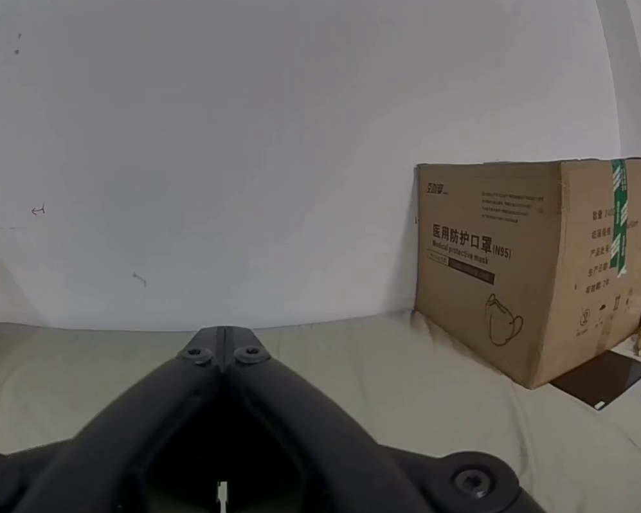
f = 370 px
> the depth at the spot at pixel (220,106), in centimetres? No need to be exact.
99 centimetres.
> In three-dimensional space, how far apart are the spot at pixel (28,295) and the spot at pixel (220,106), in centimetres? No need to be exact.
91 centimetres.
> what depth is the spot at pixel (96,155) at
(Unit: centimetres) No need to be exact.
92 centimetres.
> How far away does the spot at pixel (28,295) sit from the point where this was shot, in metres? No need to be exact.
0.95 metres.
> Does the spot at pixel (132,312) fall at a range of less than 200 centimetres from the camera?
Yes.
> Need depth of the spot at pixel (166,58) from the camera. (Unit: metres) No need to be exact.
0.91 metres.
